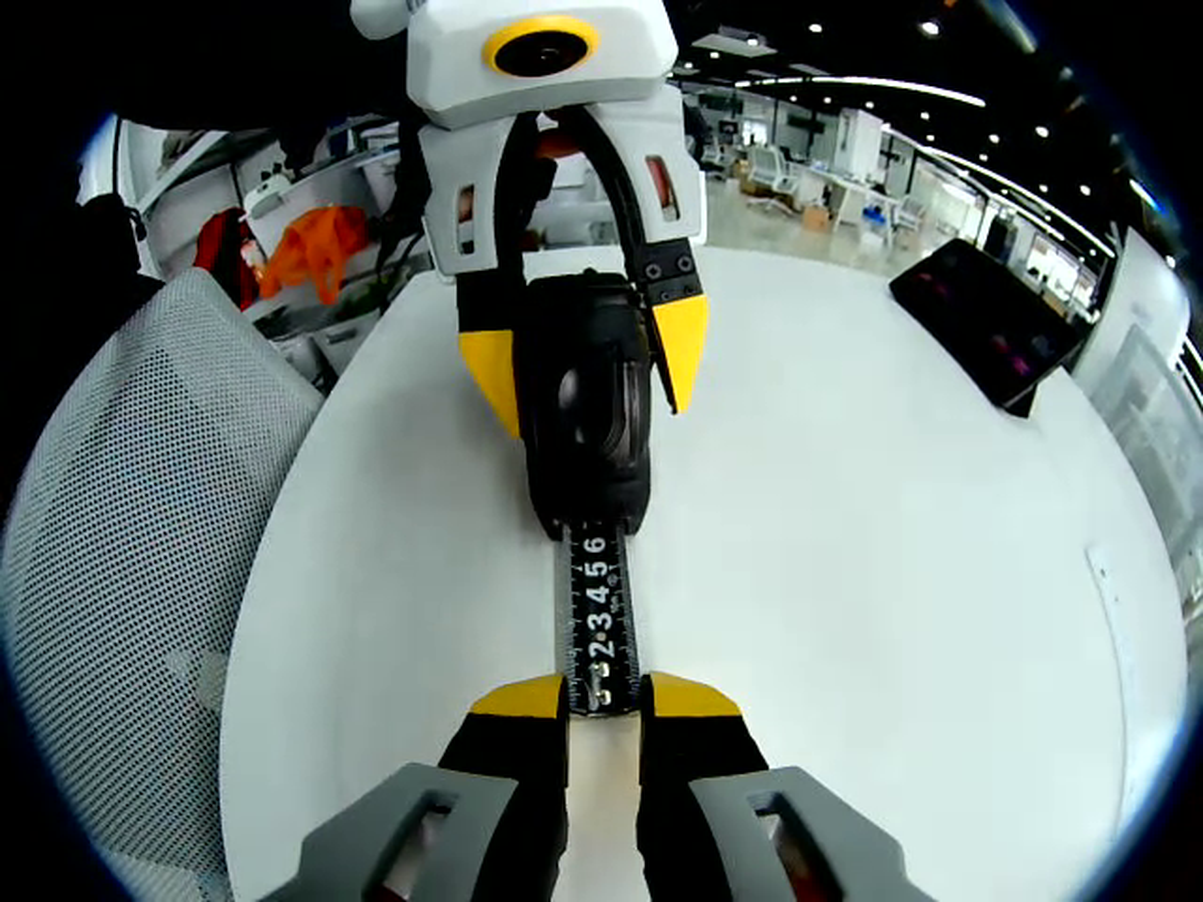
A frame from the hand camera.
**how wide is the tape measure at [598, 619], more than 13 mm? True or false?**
true

